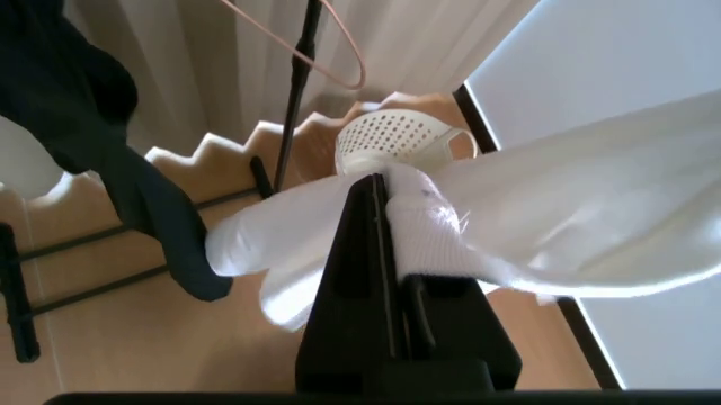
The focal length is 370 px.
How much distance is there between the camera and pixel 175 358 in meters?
1.095

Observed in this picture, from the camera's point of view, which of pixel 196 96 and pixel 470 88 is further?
pixel 470 88

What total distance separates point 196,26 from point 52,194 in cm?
76.1

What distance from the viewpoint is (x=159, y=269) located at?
45.71 inches

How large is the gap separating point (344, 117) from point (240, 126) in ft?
1.518

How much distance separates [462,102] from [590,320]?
1.060 m

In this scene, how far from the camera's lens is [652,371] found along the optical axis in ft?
4.240

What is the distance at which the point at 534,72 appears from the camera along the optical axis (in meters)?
1.317

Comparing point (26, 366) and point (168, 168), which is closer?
point (26, 366)

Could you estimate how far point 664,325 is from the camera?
1211 mm

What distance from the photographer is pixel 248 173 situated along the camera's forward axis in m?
1.356

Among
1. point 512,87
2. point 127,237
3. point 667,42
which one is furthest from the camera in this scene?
point 512,87

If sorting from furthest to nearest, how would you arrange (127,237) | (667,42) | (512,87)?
1. (512,87)
2. (127,237)
3. (667,42)

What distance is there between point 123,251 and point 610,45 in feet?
5.271

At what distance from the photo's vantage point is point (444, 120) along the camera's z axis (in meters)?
1.673

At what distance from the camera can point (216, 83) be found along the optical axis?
1020mm

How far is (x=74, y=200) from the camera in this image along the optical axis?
1175mm

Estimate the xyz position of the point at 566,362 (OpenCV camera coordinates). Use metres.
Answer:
(0.816, 0.633, 1.436)

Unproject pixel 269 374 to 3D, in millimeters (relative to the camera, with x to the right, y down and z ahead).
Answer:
(-279, 540, 1149)

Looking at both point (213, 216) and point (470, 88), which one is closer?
point (213, 216)

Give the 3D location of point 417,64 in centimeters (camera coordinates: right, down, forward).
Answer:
(21.6, -50.7, 135.0)

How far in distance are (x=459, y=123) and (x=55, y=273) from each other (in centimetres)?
160.1

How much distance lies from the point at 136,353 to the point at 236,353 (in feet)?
0.918
